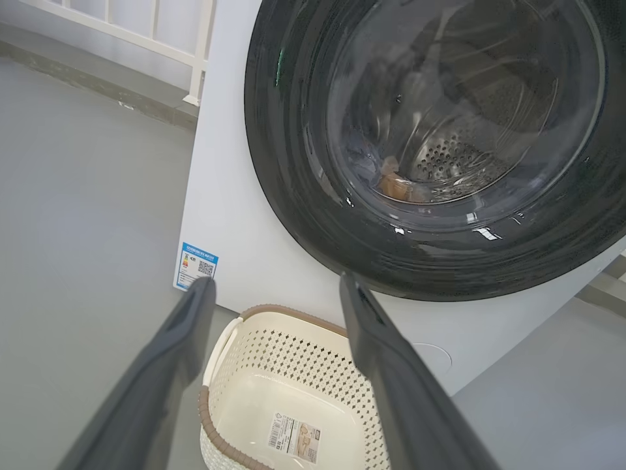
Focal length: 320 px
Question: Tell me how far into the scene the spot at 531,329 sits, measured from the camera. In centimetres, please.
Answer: 49.1 centimetres.

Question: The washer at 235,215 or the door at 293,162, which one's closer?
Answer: The door.

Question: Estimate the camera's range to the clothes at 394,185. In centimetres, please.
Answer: 43.0 centimetres.

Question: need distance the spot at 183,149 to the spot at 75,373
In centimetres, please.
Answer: 71.5 centimetres.

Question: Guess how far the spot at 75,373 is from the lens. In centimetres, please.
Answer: 39.8 centimetres.

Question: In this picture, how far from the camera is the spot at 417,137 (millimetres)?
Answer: 400 millimetres.

